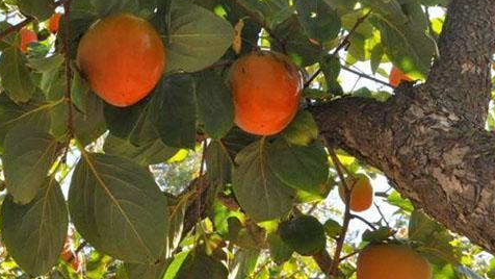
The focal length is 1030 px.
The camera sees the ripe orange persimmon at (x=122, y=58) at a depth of seventy-nine centimetres.
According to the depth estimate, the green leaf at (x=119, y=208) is eighty-three centimetres from the camera.
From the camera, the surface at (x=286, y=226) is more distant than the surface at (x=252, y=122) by sixteen centimetres.
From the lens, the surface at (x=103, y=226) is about eighty-three centimetres away.
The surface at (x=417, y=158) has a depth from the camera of eighty-eight centimetres.
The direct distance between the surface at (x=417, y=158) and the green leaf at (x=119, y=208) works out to twenty-six centimetres.
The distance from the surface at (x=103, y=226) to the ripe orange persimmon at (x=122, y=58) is fourteen centimetres.
